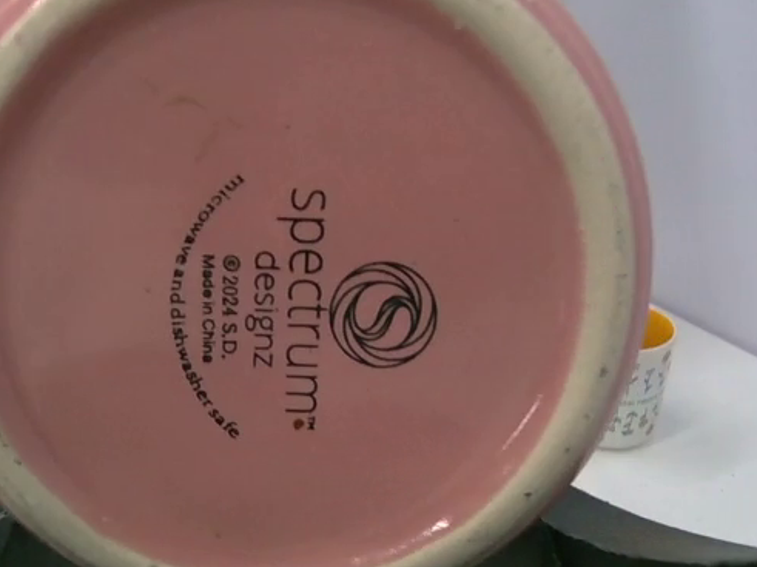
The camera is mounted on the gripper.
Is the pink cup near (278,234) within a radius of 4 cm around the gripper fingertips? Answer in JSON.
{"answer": false}

